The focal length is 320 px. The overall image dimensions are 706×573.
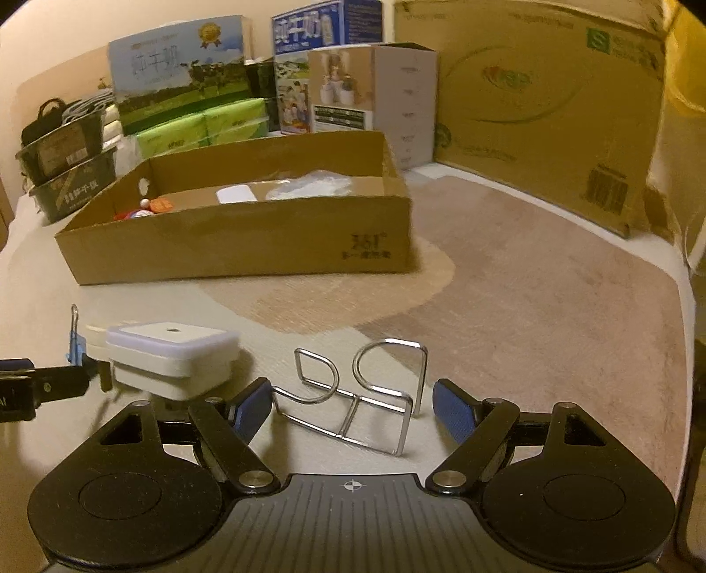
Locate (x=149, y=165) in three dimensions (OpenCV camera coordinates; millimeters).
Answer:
(-285, -196, 371)

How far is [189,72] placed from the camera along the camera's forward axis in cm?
44.4

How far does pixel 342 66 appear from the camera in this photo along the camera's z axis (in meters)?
0.33

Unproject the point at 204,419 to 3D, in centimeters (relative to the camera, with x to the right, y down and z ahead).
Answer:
(-4.0, 3.1, 7.9)

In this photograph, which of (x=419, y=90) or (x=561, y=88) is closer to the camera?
(x=561, y=88)

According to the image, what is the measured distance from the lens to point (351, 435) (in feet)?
0.52

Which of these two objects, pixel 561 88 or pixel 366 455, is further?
pixel 561 88

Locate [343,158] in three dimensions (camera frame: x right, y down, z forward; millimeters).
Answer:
(-12, -183, 384)

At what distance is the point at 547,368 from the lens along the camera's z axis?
0.18 meters

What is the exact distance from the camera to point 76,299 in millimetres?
241

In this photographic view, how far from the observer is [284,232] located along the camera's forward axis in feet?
0.74

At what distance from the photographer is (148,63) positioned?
38.0 centimetres

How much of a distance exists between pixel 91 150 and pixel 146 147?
14.3cm

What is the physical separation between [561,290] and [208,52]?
67.7 centimetres

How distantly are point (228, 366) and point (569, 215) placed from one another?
411 millimetres

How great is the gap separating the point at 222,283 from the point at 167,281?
56 millimetres

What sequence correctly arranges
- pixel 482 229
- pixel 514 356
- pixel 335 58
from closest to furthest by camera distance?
pixel 514 356 → pixel 482 229 → pixel 335 58

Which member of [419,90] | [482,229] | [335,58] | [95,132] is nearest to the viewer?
[482,229]

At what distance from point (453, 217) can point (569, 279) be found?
0.14 meters

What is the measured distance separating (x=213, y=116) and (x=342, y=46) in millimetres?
287

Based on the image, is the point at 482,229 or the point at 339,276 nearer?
the point at 339,276

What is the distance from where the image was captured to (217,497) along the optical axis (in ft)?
0.16

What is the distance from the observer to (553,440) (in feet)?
0.21
